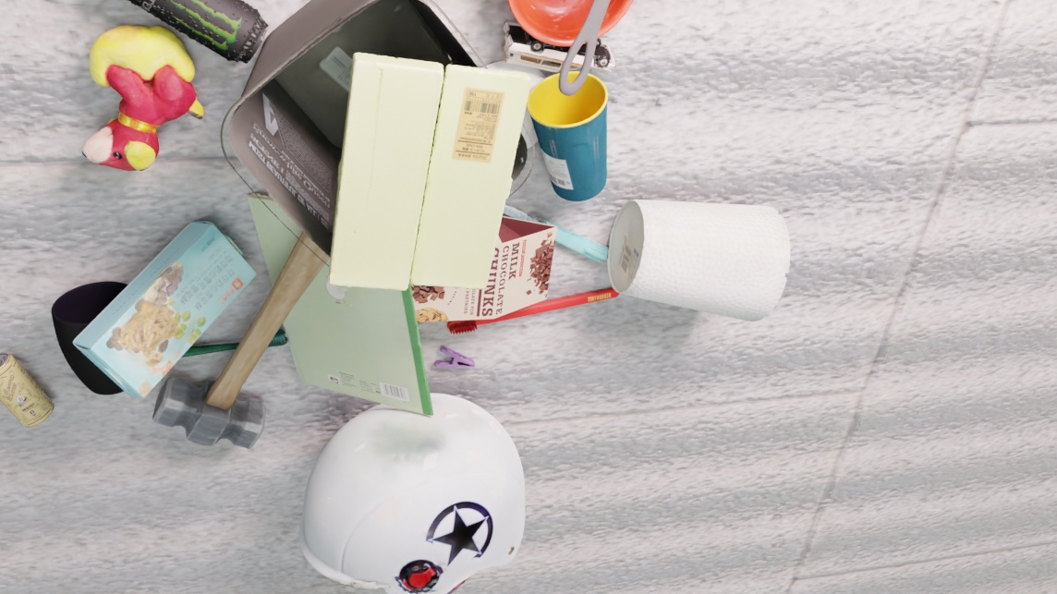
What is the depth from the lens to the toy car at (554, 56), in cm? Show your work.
Edges: (503, 41), (613, 64)
Real span parallel to the image plane ≈ 11.1 cm
Span in pixels = sqrt((613 - 503)^2 + (64 - 41)^2) = 112 px
Focal length ≈ 850 px
Distance from the camera = focal length * real span / span in pixels = 850 * 11.1 / 112 = 84.2 cm
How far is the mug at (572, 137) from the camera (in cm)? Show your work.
Edges: (559, 75), (558, 195)
Real span parallel to the image plane ≈ 12.3 cm
Span in pixels = sqrt((559 - 558)^2 + (195 - 75)^2) = 120 px
Distance from the camera = focal length * real span / span in pixels = 850 * 12.3 / 120 = 87.1 cm
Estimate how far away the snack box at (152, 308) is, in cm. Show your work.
Edges: (233, 243), (104, 374)
Real span parallel to the image plane ≈ 18.3 cm
Span in pixels = sqrt((233 - 104)^2 + (374 - 243)^2) = 184 px
Distance from the camera = focal length * real span / span in pixels = 850 * 18.3 / 184 = 84.5 cm
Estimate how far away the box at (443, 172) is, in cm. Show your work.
Edges: (428, 61), (399, 291)
Real span parallel to the image plane ≈ 17.6 cm
Span in pixels = sqrt((428 - 399)^2 + (291 - 61)^2) = 232 px
Distance from the camera = focal length * real span / span in pixels = 850 * 17.6 / 232 = 64.5 cm
